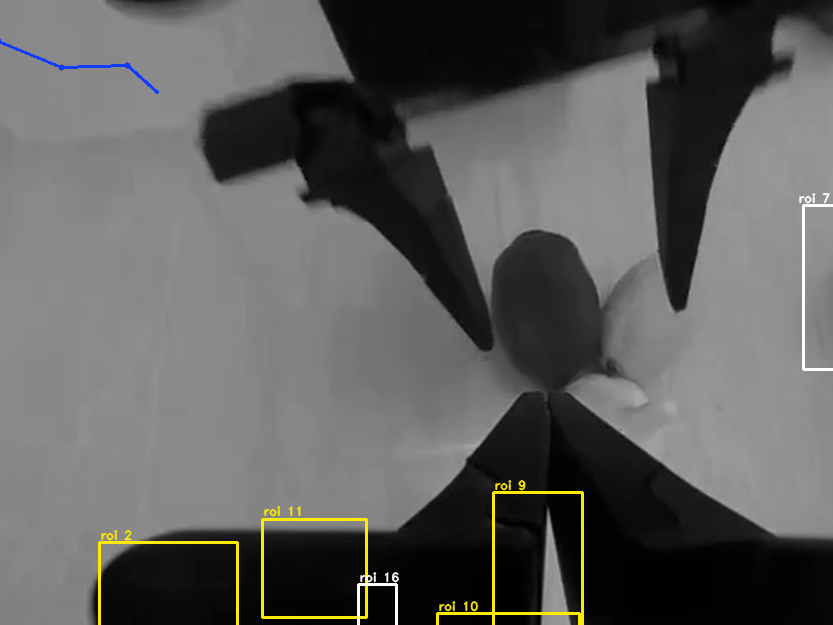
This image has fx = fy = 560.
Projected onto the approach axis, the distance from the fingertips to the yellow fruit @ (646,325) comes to 14.4 centimeters.
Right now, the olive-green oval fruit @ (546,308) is 14.5 centimeters from the gripper tips.
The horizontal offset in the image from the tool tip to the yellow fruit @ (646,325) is 5.8 centimeters right.
